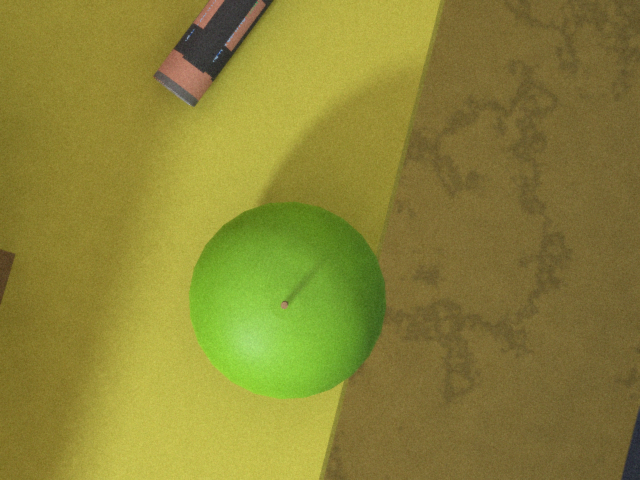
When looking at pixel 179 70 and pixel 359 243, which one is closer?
pixel 359 243

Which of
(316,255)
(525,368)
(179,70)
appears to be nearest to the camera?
(316,255)

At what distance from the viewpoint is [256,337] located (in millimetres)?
415

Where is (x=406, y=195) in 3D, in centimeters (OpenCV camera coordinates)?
(9.2, -4.7, 122.3)

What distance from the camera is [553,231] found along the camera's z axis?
122.3cm

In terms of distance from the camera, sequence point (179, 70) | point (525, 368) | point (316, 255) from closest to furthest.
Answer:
point (316, 255), point (179, 70), point (525, 368)

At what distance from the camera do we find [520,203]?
122.3 centimetres

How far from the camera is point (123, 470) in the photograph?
1.585ft

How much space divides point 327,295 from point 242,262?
1.31 inches

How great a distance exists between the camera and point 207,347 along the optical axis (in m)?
0.43

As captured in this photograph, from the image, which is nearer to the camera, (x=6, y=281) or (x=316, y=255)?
(x=316, y=255)

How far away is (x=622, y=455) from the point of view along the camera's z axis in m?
1.22

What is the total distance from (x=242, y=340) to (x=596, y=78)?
0.89 metres

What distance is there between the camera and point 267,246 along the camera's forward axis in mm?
419

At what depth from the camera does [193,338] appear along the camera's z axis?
19.04 inches

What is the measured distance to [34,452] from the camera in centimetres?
48.3

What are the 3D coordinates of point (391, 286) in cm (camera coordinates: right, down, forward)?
(7.6, 4.9, 122.3)

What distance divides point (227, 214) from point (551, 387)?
0.81 meters

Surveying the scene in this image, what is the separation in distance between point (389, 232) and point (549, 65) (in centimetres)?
24.7

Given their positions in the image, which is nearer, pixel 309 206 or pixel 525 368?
pixel 309 206

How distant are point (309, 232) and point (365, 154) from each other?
2.90 inches

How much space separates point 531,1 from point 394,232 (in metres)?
0.29

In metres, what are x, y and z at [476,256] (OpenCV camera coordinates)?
(0.167, 0.018, 1.223)
